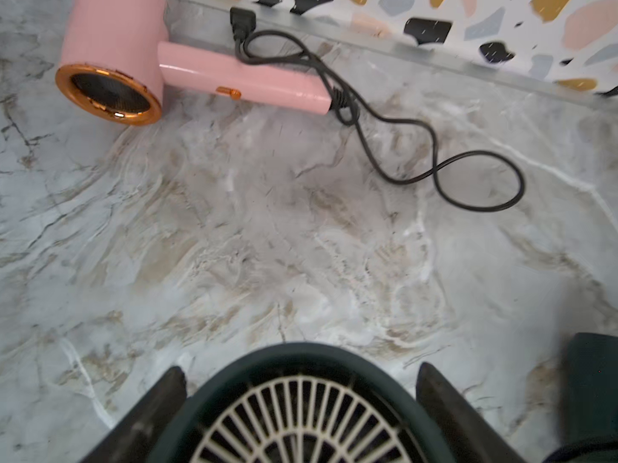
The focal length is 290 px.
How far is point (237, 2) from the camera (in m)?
0.345
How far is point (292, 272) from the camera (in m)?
0.276
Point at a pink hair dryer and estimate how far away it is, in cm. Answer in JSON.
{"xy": [120, 61], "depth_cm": 22.2}
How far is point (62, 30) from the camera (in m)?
0.288
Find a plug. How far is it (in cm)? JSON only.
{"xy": [242, 17], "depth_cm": 30.7}
